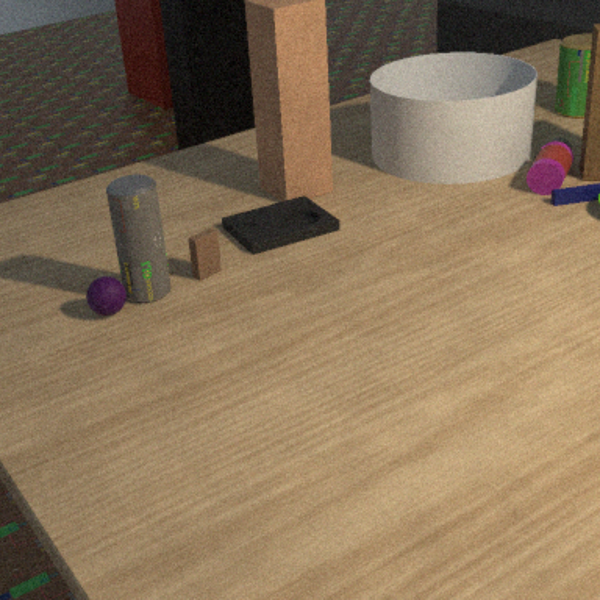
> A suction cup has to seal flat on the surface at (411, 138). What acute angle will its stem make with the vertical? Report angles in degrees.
89
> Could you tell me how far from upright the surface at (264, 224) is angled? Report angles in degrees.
89
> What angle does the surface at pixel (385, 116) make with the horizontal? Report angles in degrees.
89
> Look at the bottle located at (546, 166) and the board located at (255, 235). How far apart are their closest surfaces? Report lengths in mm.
251
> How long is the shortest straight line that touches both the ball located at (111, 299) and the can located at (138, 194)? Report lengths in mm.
7
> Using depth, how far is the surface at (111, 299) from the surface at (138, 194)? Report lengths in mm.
115
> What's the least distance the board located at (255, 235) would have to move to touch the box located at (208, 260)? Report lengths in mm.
50
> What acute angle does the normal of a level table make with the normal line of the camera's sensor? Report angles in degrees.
60
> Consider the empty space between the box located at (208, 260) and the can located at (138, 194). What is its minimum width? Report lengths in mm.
30
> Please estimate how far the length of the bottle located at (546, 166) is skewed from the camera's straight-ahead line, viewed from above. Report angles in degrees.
25
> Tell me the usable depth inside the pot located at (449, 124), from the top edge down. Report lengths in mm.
109
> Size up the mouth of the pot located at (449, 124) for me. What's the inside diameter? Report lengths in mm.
220
